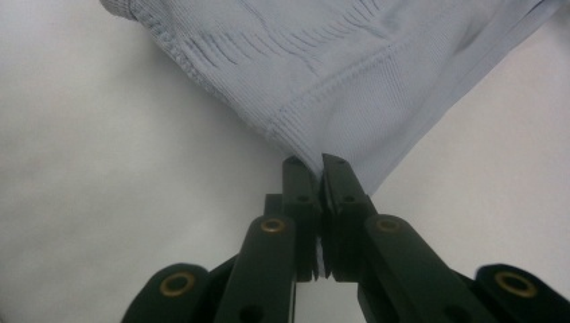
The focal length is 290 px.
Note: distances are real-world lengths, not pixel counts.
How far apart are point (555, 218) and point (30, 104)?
30.4cm

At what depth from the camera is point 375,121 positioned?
0.154 metres

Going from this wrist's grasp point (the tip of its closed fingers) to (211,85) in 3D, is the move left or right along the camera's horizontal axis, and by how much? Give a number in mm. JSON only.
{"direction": "left", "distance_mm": 40}

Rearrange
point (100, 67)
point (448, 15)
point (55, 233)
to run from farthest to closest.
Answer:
point (448, 15) > point (100, 67) > point (55, 233)

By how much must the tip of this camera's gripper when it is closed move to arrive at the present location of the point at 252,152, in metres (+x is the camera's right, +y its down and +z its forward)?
(-0.027, -0.011, 0.036)

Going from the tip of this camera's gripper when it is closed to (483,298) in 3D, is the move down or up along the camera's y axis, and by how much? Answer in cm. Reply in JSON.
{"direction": "down", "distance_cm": 2.0}

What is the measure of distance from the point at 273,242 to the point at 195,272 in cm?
1.8

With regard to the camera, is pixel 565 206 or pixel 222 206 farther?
pixel 565 206

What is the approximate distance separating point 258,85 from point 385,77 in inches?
3.17

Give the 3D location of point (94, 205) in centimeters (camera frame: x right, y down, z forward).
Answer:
(-8.1, 1.9, 12.4)

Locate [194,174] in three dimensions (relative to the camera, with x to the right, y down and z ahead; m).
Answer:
(-0.042, 0.006, 0.138)

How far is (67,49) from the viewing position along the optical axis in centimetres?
13.9

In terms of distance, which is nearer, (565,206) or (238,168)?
(238,168)

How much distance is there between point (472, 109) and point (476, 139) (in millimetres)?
21

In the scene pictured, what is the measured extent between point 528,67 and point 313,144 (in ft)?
0.703

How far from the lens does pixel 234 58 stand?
130mm

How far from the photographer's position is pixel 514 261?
17.2cm

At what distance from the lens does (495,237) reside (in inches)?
6.81

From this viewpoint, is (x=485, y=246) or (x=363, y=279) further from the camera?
(x=485, y=246)

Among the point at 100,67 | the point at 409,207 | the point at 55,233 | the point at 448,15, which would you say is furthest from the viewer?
the point at 448,15

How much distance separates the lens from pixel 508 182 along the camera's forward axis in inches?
7.36

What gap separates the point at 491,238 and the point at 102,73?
0.232m

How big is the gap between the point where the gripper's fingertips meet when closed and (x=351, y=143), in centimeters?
4.0

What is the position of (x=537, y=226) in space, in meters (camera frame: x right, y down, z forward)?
(0.161, 0.042, 0.183)

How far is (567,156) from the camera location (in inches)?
8.14

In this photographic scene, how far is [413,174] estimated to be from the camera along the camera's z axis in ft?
0.556

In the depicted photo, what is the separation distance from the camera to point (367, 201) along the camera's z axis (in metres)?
0.079
